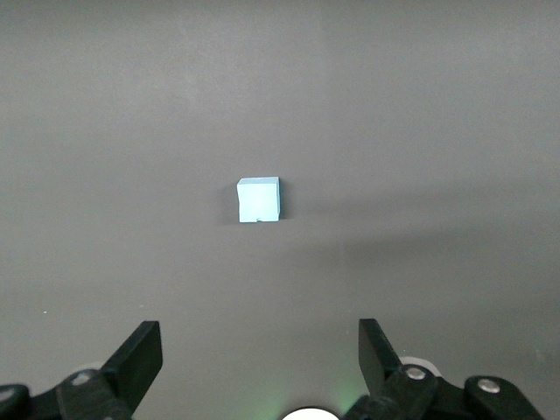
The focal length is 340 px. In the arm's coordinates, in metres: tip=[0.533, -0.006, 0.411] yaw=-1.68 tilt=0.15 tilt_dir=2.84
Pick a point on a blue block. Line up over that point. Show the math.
Blue block: pixel (257, 192)
Spot straight below the gripper: (283, 193)
Offset right in the picture ≈ -0.038 m
Offset up in the picture ≈ 0.011 m
Picture right, in the arm's axes = (cos(yaw), sin(yaw)) = (cos(-1.68), sin(-1.68)) = (-0.109, -0.994)
Picture up, in the arm's axes = (-sin(yaw), cos(yaw)) = (0.994, -0.109)
Move = offset right * picture right + offset up * picture up = -0.038 * (-0.109, -0.994) + 0.011 * (0.994, -0.109) = (0.015, 0.037) m
Goal = tip + move = (0.533, -0.006) + (0.015, 0.037) = (0.548, 0.031) m
Distance to move = sqrt(0.015^2 + 0.037^2) = 0.040 m
Lined up to begin with (within 0.02 m)? 0.040 >= 0.02, so no
